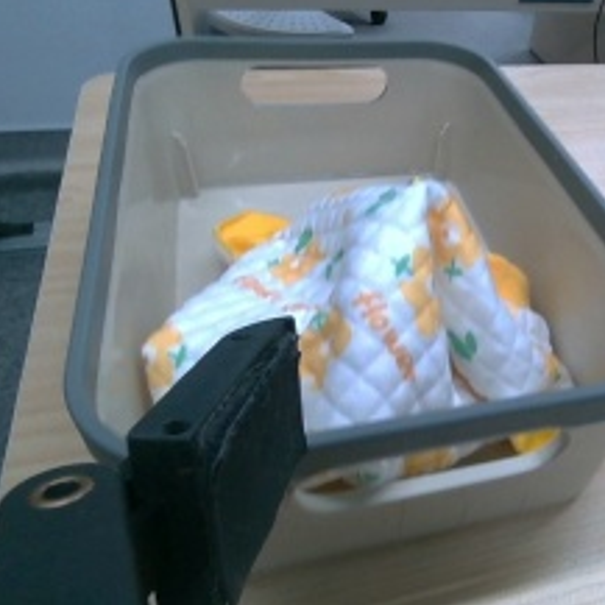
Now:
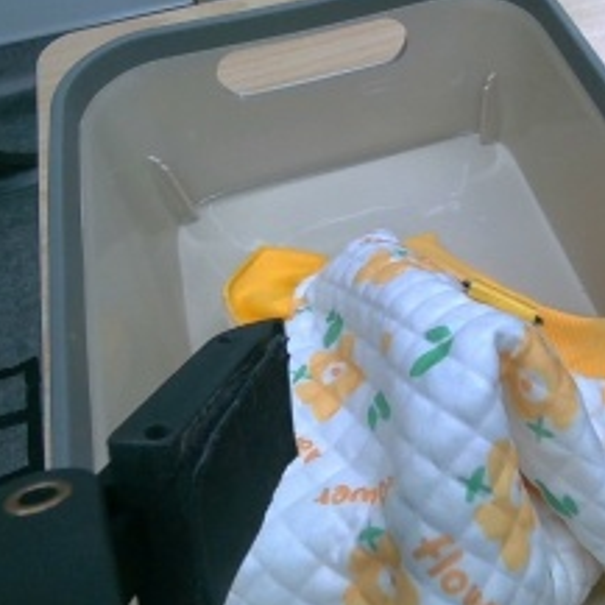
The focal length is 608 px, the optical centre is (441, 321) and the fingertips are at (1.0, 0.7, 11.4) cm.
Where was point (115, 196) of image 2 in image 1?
[145, 161]
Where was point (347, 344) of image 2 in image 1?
[313, 246]
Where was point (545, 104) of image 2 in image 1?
[487, 146]
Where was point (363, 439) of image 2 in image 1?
[319, 286]
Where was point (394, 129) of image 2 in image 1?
[367, 157]
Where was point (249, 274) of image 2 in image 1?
[237, 224]
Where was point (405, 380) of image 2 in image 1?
[360, 218]
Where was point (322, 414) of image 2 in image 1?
[287, 282]
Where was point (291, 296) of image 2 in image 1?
[270, 237]
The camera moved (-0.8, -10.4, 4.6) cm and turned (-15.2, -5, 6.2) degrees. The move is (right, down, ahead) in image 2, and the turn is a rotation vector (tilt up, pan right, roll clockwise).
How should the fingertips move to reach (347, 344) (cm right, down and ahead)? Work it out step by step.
Match in image 1: (313, 246)
Lens distortion: small
Without the rotation = (313, 246) rotated by (15.2, 5, -6.2) degrees = (344, 88)
Parallax in y = 88 - 344 = -256 px
Pixels from centre = 88 - 321 = -233 px
Depth = (focal length × move down - pixels from centre × move ahead) / parallax = (608 × (-10.4) - (-233) × 4.6) / (-256) = (-6323.2 - (-1071.8)) / (-256) = -5251.4 / (-256) = 20.5 cm
Right of the camera = (x - centre x) × depth / focal length = (347 - 441) × 20.5 / 608 = -3.2 cm
Down from the camera = (y - centre y) × depth / focal length = (344 - 321) × 20.5 / 608 = 0.8 cm
Offset = (right, down, depth) - fingertips = (-3.2, 0.8, 20.5) - (1.0, 0.7, 11.4) = (-4.2, 0.1, 9.1) cm
Between the fingers? no
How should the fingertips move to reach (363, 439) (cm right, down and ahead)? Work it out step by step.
Match in image 1: (319, 286)
Lens distortion: small
Without the rotation = (319, 286) rotated by (15.2, 5, -6.2) degrees = (357, 131)
Parallax in y = 131 - 439 = -308 px
Pixels from centre = 131 - 321 = -190 px
Depth = (focal length × move down - pixels from centre × move ahead) / parallax = (608 × (-10.4) - (-190) × 4.6) / (-308) = (-6323.2 - (-874)) / (-308) = -5449.2 / (-308) = 17.7 cm
Right of the camera = (x - centre x) × depth / focal length = (363 - 441) × 17.7 / 608 = -2.3 cm
Down from the camera = (y - centre y) × depth / focal length = (439 - 321) × 17.7 / 608 = 3.4 cm
Offset = (right, down, depth) - fingertips = (-2.3, 3.4, 17.7) - (1.0, 0.7, 11.4) = (-3.3, 2.7, 6.3) cm
Between the fingers? no
